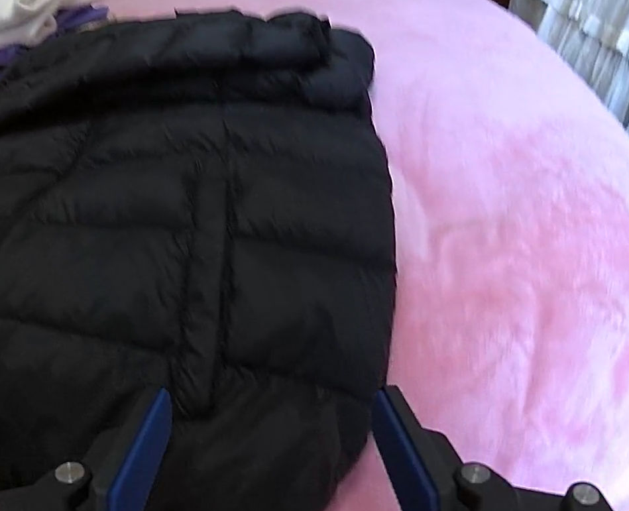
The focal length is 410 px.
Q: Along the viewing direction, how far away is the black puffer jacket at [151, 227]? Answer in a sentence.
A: The black puffer jacket at [151, 227] is at a depth of 0.224 meters.
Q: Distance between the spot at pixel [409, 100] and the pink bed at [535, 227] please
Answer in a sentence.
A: From the spot at pixel [409, 100] to the pink bed at [535, 227] it is 0.200 meters.
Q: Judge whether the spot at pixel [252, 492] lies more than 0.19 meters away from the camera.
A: No.
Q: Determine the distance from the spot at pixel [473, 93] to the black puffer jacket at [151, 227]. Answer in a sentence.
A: A straight line from the spot at pixel [473, 93] to the black puffer jacket at [151, 227] would be 0.385 meters long.
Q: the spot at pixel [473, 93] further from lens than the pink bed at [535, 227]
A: Yes.
